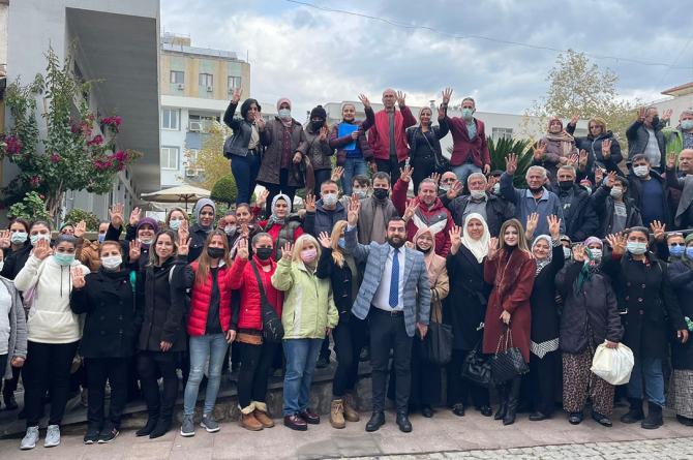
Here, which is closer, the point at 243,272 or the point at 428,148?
the point at 243,272

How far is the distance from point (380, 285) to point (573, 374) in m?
2.37

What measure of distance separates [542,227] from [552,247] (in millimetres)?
1048

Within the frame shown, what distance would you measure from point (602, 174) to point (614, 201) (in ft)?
1.98

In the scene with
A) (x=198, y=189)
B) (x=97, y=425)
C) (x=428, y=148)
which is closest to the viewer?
(x=97, y=425)

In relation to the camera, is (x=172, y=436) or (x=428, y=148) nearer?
(x=172, y=436)

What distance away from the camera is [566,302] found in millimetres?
6172

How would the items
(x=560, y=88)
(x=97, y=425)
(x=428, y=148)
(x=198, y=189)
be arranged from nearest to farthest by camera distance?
(x=97, y=425) < (x=428, y=148) < (x=198, y=189) < (x=560, y=88)

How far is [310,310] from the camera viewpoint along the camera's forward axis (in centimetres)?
571

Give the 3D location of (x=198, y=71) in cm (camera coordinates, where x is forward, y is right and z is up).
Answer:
(6031, -1621, 1728)

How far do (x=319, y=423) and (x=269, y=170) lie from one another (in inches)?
149

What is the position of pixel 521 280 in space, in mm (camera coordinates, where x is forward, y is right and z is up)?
(5984, 1899, -549)

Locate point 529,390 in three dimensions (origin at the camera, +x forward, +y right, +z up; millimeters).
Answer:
(6402, 2116, -1858)

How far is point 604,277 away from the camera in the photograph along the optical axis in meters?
6.15

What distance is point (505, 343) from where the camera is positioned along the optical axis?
239 inches

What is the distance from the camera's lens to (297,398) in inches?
229

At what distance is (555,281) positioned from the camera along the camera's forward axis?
6.15 m

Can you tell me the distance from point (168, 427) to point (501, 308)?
3.73 meters

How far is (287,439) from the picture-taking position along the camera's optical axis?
5.47 m

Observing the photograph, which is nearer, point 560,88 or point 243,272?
point 243,272

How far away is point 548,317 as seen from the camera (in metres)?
6.15

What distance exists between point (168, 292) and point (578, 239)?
210 inches

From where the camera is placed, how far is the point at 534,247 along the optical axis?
6297mm
